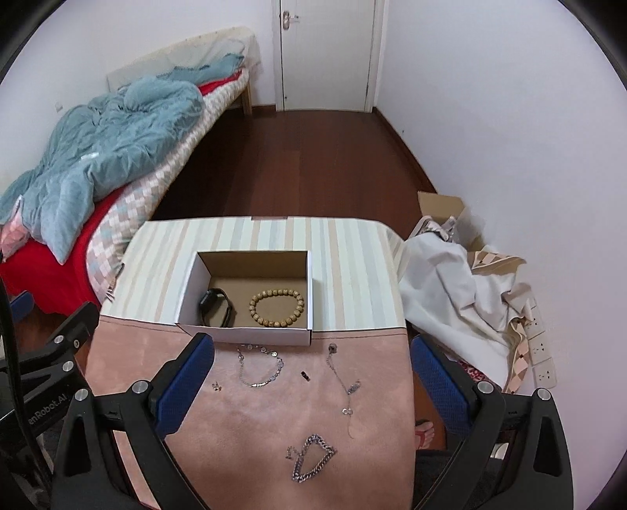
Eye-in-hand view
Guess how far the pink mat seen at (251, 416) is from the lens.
27.7 cm
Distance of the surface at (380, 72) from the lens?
160.7 cm
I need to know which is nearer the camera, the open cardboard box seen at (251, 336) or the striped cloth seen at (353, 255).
The open cardboard box
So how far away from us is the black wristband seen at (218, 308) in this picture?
36.6 cm
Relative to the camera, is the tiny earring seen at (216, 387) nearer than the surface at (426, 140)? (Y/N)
Y
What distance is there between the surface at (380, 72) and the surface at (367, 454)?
249.6 cm
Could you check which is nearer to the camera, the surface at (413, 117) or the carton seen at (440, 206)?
The carton seen at (440, 206)
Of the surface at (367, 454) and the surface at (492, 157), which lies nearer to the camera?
The surface at (367, 454)
